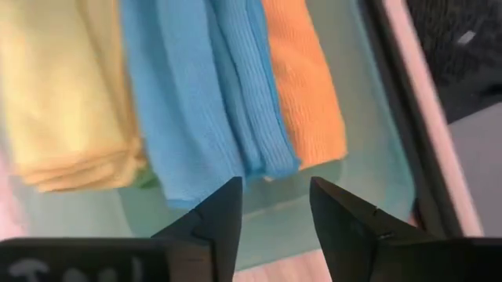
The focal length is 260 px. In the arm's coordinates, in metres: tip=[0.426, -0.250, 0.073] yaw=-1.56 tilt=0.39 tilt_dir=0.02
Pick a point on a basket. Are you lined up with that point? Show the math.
Basket: at (369, 157)
Spot straight below the gripper: (272, 177)
Gap right in the image ≈ 0.077 m
Gap up in the image ≈ 0.010 m
Image right, in the arm's axes = (cos(yaw), sin(yaw)) = (cos(-1.56), sin(-1.56)) = (0.011, -1.000)
Image up, in the arm's axes = (-sin(yaw), cos(yaw)) = (1.000, 0.011)
Move = gap right × image right + gap up × image up = 0.077 × (0.011, -1.000) + 0.010 × (1.000, 0.011) = (0.011, -0.077) m
Target = tip + move = (0.426, -0.250) + (0.011, -0.077) = (0.437, -0.327) m
Length of the move = √(0.011² + (-0.077)²) = 0.078 m
Lined up (within 0.02 m)? 0.078 ≥ 0.02, so no
